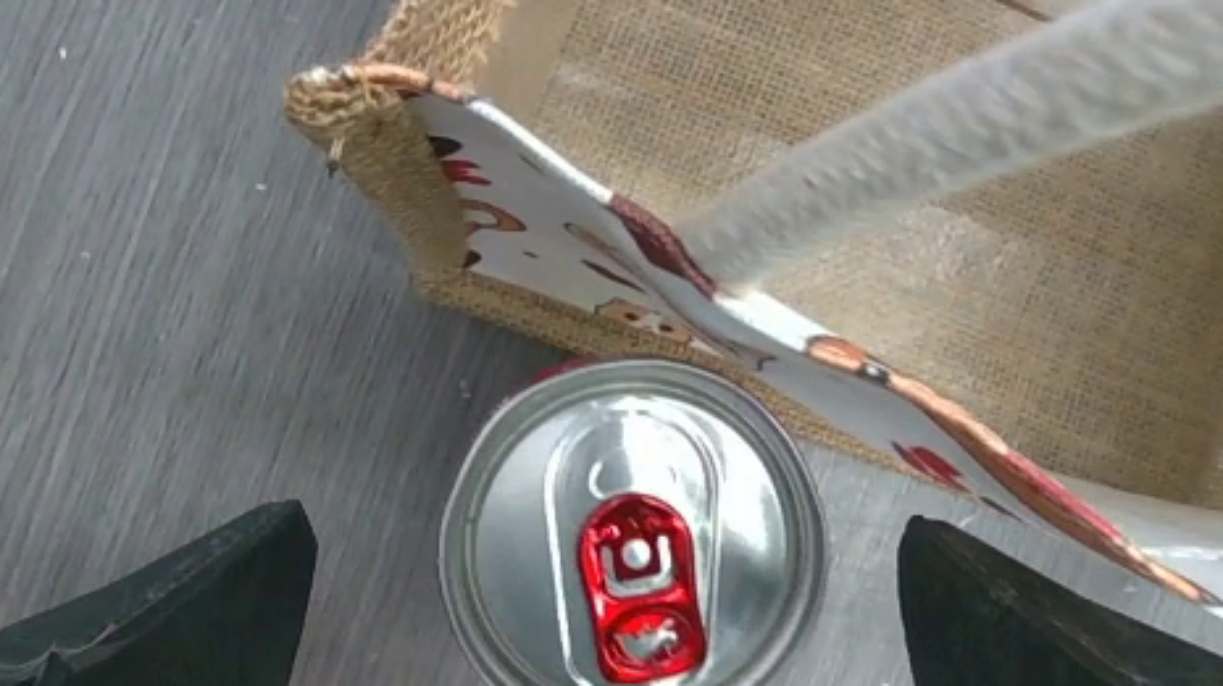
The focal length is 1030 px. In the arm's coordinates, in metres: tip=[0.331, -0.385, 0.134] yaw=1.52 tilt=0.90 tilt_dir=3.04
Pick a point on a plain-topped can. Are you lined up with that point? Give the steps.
Plain-topped can: pixel (632, 561)
Going straight down, the gripper lands at: (602, 532)
Gap right in the picture: about 0.003 m
Gap up in the picture: about -0.003 m
Picture right, in the arm's axes = (cos(yaw), sin(yaw)) = (cos(1.52), sin(1.52)) = (0.051, 0.999)
Picture up, in the arm's axes = (-sin(yaw), cos(yaw)) = (-0.999, 0.051)
Move = gap right * picture right + gap up * picture up = 0.003 * (0.051, 0.999) + (-0.003) * (-0.999, 0.051) = (0.003, 0.003) m
Target = tip + move = (0.331, -0.385) + (0.003, 0.003) = (0.334, -0.382) m
Length of the move = sqrt(0.003^2 + 0.003^2) = 0.004 m
Lined up (within 0.02 m)? 0.004 < 0.02, so yes
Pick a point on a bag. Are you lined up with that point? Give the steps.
Bag: pixel (1148, 303)
Going straight down, the gripper lands at: (602, 532)
Gap right in the picture: about 0.155 m
Gap up in the picture: about 0.051 m
Picture right, in the arm's axes = (cos(yaw), sin(yaw)) = (cos(1.52), sin(1.52)) = (0.051, 0.999)
Picture up, in the arm's axes = (-sin(yaw), cos(yaw)) = (-0.999, 0.051)
Move = gap right * picture right + gap up * picture up = 0.155 * (0.051, 0.999) + 0.051 * (-0.999, 0.051) = (-0.043, 0.157) m
Target = tip + move = (0.331, -0.385) + (-0.043, 0.157) = (0.288, -0.228) m
Length of the move = sqrt((-0.043)^2 + 0.157^2) = 0.163 m
Lined up (within 0.02 m)? 0.163 >= 0.02, so no
